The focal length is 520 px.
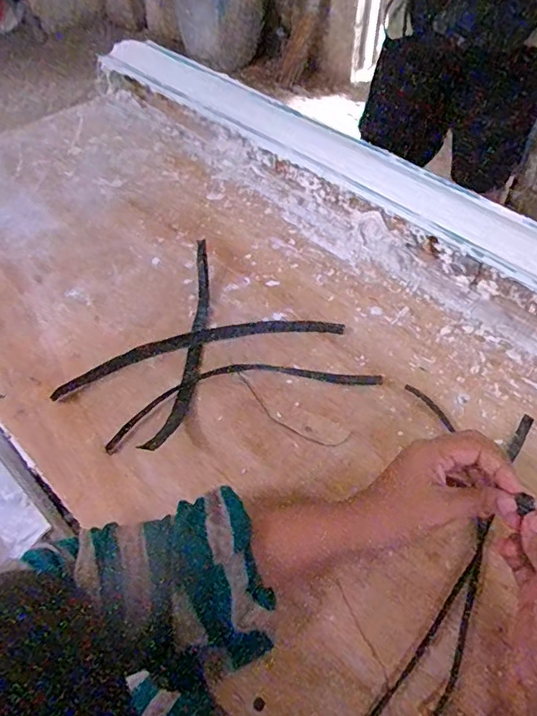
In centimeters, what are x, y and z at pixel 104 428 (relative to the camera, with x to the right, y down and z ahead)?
(-15.2, 6.6, 48.6)

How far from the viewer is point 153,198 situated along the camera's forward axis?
721 mm

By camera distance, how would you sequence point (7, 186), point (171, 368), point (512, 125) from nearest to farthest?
1. point (171, 368)
2. point (7, 186)
3. point (512, 125)

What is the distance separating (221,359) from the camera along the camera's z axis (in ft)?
1.753

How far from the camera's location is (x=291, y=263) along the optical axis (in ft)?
2.100

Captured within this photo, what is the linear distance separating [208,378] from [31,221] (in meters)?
0.358

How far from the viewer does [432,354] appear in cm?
55.0

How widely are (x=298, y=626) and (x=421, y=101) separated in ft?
3.583

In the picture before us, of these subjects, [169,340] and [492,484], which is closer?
[492,484]

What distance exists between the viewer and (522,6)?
0.929 meters

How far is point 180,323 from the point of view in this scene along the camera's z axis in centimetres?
56.9

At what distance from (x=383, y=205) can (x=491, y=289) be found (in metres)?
0.165

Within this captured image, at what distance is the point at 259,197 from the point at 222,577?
0.527m

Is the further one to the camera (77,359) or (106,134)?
(106,134)

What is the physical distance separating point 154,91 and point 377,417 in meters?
0.689

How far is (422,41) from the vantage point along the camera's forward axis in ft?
3.342

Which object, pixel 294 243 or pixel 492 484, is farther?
pixel 294 243

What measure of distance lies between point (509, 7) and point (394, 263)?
0.654m

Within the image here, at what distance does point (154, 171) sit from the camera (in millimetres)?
765

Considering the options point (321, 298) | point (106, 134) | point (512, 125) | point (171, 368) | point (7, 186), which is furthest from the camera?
point (512, 125)

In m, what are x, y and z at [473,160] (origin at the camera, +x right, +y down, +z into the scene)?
(0.462, -0.445, 1.176)

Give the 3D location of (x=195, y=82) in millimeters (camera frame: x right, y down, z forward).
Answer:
(-118, -443, 839)

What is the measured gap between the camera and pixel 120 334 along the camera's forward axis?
0.565 metres
